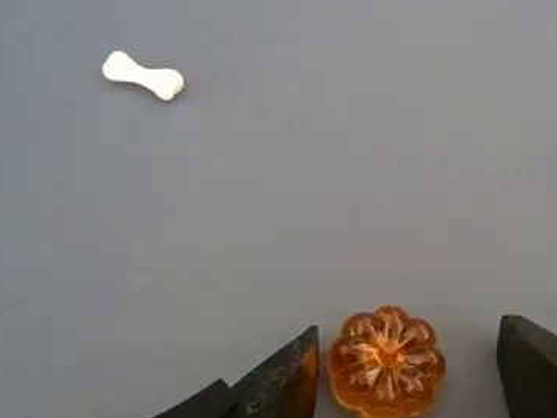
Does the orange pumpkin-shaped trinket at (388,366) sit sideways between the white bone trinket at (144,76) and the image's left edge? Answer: no
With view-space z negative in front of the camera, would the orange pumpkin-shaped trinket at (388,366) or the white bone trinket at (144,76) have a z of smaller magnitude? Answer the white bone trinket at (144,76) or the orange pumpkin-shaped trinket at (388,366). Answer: the orange pumpkin-shaped trinket
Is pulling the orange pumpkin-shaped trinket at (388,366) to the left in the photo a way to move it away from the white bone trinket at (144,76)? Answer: no
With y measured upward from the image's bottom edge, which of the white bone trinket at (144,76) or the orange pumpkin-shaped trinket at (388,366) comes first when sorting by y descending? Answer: the white bone trinket
